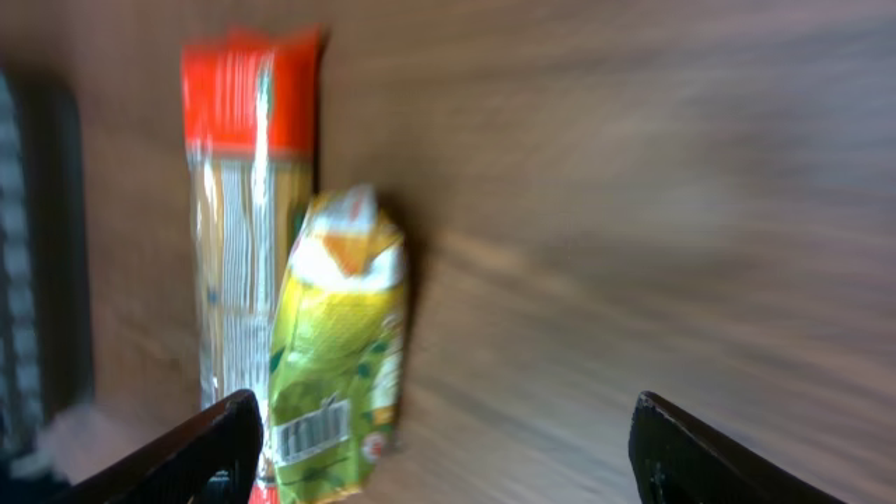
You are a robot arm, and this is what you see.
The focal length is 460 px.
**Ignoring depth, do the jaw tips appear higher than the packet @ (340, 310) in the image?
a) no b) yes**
a)

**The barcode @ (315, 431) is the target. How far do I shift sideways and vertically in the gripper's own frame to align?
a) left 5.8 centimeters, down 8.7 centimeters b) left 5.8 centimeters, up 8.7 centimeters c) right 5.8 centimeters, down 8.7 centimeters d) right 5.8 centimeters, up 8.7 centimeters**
a)

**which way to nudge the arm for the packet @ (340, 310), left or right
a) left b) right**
a)

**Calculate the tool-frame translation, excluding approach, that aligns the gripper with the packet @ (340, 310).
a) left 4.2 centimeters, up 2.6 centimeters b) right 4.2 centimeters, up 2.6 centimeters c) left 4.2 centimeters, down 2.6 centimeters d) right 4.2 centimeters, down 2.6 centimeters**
c)

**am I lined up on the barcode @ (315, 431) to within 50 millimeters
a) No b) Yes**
a)

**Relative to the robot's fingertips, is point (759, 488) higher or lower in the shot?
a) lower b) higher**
a)

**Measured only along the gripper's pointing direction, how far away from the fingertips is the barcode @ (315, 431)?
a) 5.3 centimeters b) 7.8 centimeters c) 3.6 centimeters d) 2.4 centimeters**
b)

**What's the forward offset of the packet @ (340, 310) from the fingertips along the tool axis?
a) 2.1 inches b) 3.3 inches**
b)

